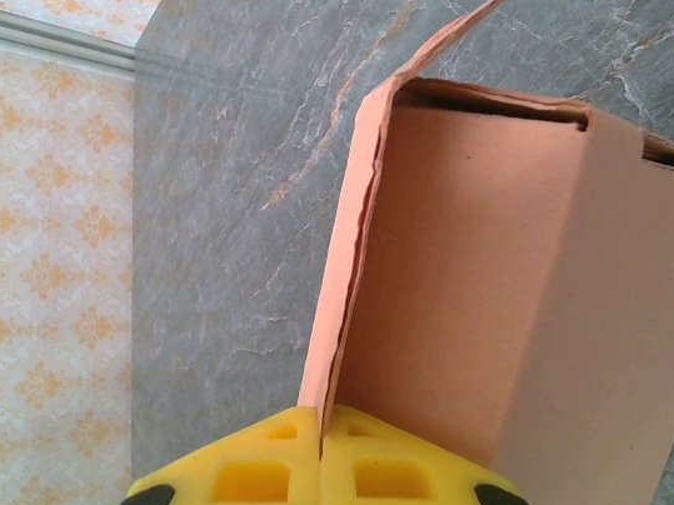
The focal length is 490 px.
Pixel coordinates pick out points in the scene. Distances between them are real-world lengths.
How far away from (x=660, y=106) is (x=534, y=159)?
0.330 ft

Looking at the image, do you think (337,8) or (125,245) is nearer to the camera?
(337,8)

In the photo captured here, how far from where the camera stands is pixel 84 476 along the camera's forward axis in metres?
0.63

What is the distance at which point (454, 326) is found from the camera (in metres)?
0.09

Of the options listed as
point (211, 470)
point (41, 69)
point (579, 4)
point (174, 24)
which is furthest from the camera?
point (41, 69)

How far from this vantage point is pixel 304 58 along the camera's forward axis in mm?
314

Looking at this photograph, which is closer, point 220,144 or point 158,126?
point 220,144

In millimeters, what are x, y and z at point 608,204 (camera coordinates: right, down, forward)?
(46, -8, 84)

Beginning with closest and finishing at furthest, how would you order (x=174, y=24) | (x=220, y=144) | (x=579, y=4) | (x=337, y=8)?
(x=579, y=4), (x=337, y=8), (x=220, y=144), (x=174, y=24)

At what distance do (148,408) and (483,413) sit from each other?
54.9 cm

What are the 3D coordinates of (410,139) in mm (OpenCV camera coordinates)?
(13, -21, 89)

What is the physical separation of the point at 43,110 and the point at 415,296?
749 mm

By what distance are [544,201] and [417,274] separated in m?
0.03

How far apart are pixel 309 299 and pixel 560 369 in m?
0.22

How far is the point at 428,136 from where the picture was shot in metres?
0.09

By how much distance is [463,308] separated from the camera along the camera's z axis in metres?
0.09

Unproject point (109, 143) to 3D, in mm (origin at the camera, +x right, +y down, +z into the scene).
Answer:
(-341, -164, 718)

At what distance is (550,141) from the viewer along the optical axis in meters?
0.08

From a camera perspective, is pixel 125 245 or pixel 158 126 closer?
pixel 158 126

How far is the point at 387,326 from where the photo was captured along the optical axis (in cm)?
9.2

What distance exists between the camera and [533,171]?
81 mm

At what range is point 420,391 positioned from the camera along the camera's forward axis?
0.293ft

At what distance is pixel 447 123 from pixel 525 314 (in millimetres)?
35
